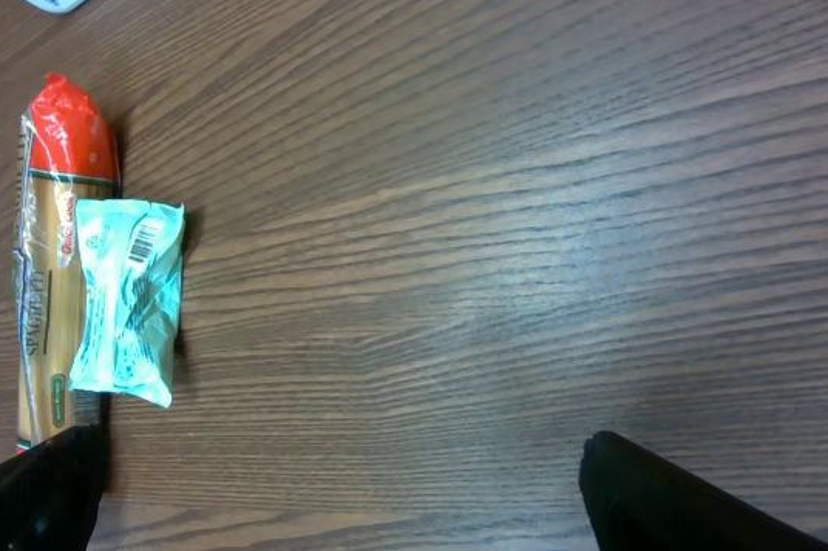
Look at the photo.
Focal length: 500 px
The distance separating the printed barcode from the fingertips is 24.3 cm.
